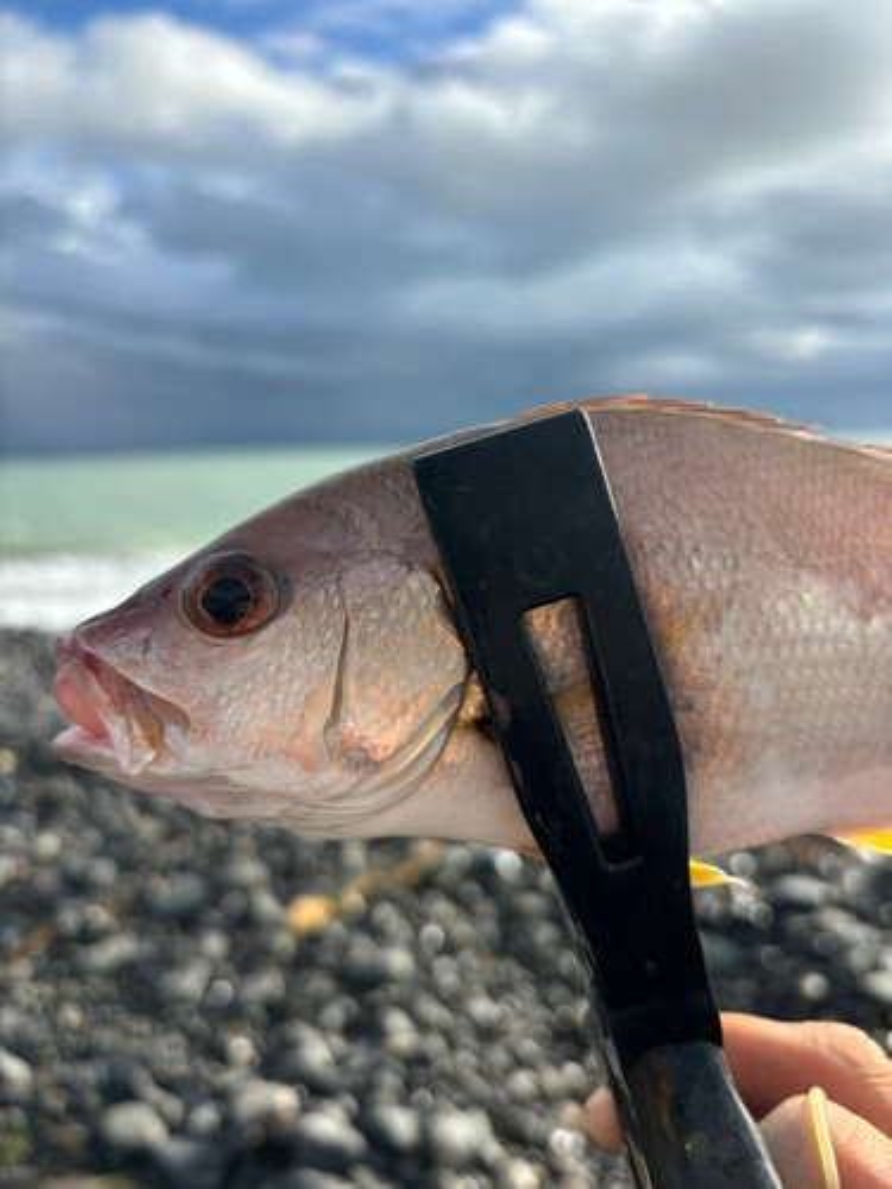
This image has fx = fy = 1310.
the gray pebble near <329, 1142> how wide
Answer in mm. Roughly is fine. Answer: 40 mm
